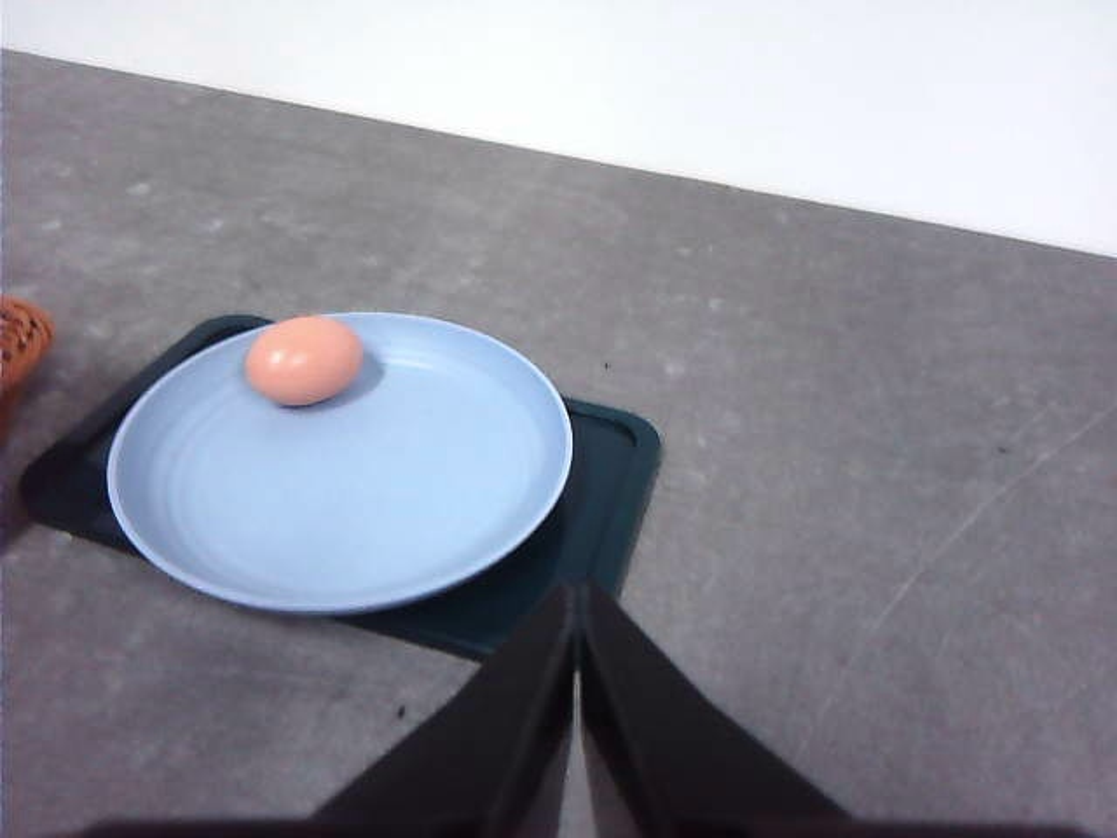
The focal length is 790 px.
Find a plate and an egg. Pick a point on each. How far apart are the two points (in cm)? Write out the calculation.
Plate: pixel (370, 498), depth ≈ 36.2 cm
Egg: pixel (304, 358), depth ≈ 38.0 cm
Gap in the image plane ≈ 7.5 cm
Depth gap = 38.0 - 36.2 = 1.8 cm
Total distance = sqrt(gap in the image plane^2 + depth gap^2) = sqrt(7.5^2 + 1.8^2) = 7.7 cm
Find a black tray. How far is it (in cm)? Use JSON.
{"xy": [587, 536], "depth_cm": 36.2}
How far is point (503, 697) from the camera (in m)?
0.09
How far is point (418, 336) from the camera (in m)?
0.43
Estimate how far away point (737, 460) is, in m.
0.42
